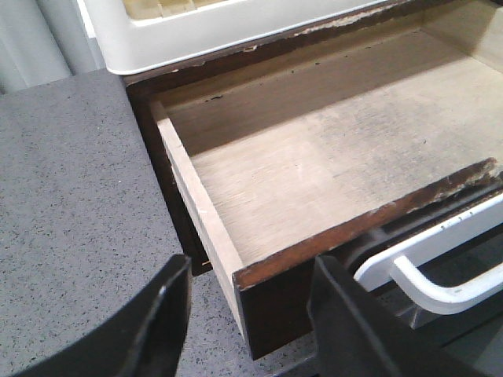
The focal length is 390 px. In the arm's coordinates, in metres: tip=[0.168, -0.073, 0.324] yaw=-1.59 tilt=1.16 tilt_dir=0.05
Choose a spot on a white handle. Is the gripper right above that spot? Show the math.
White handle: pixel (437, 298)
Going straight down, the gripper lands: below the picture
Offset right in the picture ≈ 0.077 m
Offset up in the picture ≈ 0.024 m
Picture right, in the arm's axes = (cos(yaw), sin(yaw)) = (cos(-1.59), sin(-1.59)) = (-0.019, -1.000)
Picture up, in the arm's axes = (-sin(yaw), cos(yaw)) = (1.000, -0.019)
Move = offset right * picture right + offset up * picture up = 0.077 * (-0.019, -1.000) + 0.024 * (1.000, -0.019) = (0.023, -0.077) m
Target = tip + move = (0.168, -0.073) + (0.023, -0.077) = (0.191, -0.150) m
Distance to move = sqrt(0.023^2 + (-0.077)^2) = 0.080 m
Lined up (within 0.02 m)? 0.080 >= 0.02, so no
